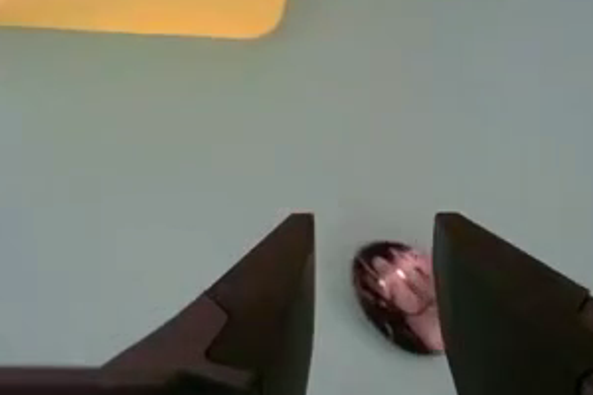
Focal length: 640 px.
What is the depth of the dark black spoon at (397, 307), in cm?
24.8
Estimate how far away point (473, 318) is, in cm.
8.5
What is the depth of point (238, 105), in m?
0.310
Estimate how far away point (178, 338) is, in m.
0.063
